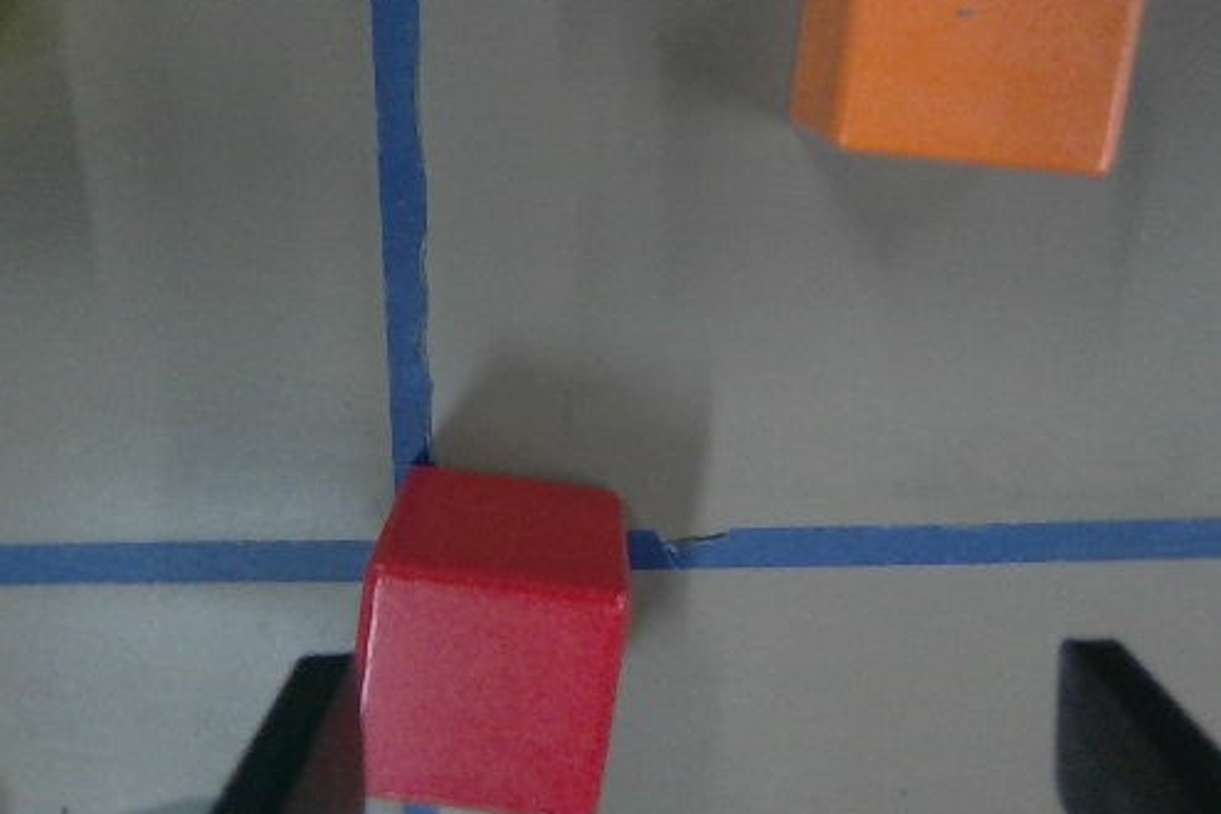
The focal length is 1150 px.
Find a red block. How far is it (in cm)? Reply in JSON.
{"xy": [494, 605], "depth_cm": 21.1}
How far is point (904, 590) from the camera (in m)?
0.266
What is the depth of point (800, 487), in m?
0.260
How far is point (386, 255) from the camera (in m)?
0.249
